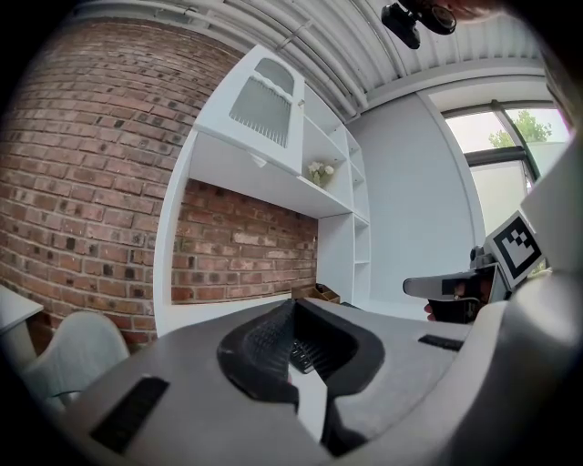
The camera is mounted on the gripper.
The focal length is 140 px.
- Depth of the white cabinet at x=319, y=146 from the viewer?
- 64.1 centimetres.
